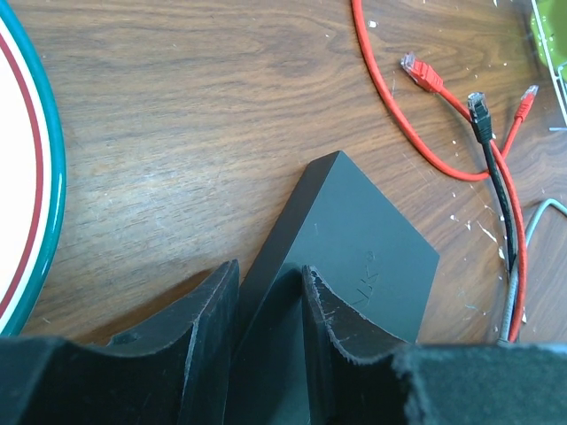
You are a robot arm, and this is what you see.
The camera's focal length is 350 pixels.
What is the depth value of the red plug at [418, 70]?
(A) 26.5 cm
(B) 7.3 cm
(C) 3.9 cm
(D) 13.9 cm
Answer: (A) 26.5 cm
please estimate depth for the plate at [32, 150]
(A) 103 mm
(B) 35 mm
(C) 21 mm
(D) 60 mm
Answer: (A) 103 mm
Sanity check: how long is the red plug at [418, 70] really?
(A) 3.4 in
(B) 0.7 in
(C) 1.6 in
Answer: (C) 1.6 in
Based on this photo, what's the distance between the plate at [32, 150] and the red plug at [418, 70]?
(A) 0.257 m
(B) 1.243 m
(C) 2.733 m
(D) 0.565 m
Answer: (A) 0.257 m
